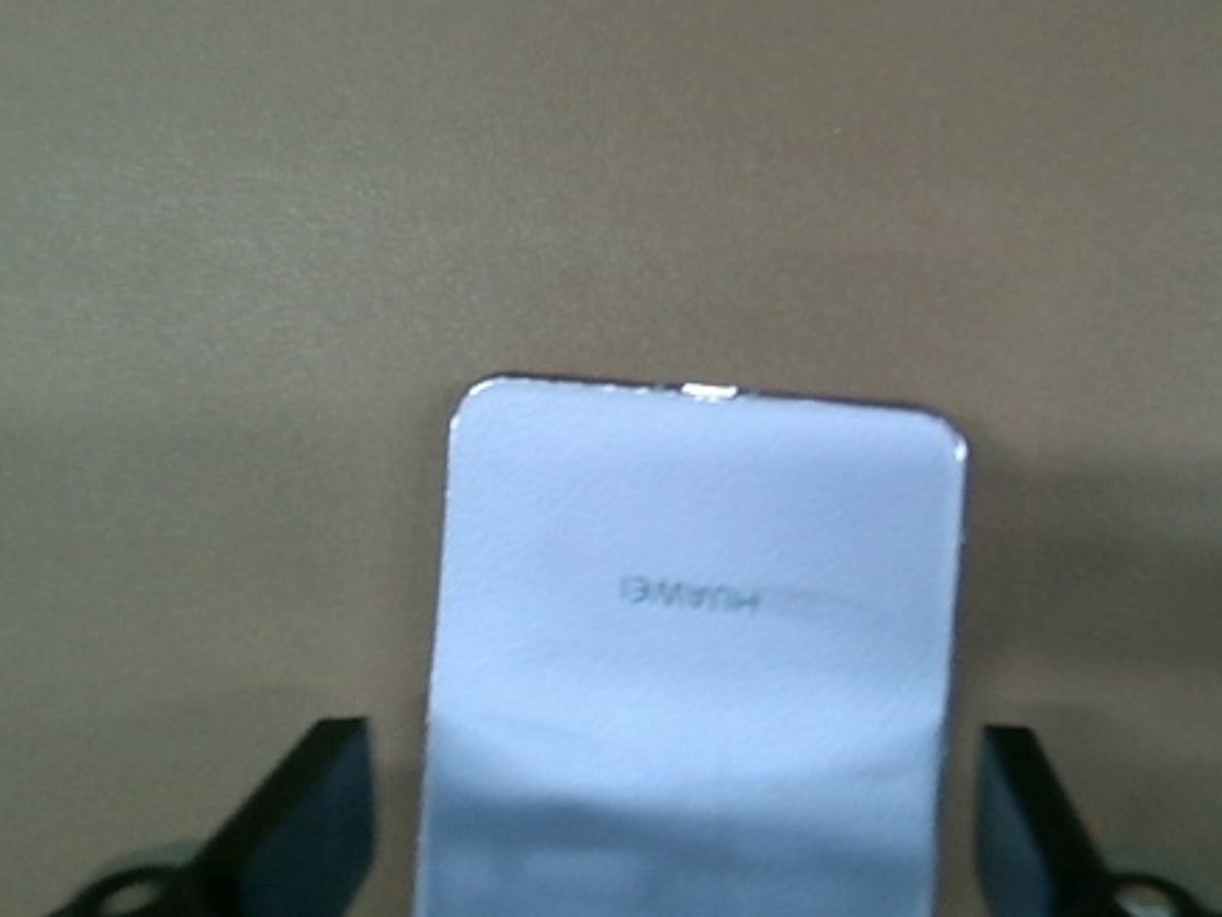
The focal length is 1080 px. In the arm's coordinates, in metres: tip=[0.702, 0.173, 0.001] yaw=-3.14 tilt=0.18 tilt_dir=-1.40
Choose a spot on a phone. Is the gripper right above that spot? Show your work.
Phone: at (687, 696)
Spot straight below the gripper: (686, 756)
Error right in the image ~ 0.001 m
Error up in the image ~ 0.012 m
Image right, in the arm's axes = (cos(yaw), sin(yaw)) = (cos(-3.14), sin(-3.14)) = (-1.000, -0.002)
Image up, in the arm's axes = (-sin(yaw), cos(yaw)) = (0.002, -1.000)
Move = error right * image right + error up * image up = 0.001 * (-1.000, -0.002) + 0.012 * (0.002, -1.000) = (-0.001, -0.012) m
Target = tip + move = (0.702, 0.173) + (-0.001, -0.012) = (0.701, 0.161) m
Length of the move = sqrt((-0.001)**2 + (-0.012)**2) = 0.012 m
Lined up (within 0.02 m)? 0.012 < 0.02, so yes
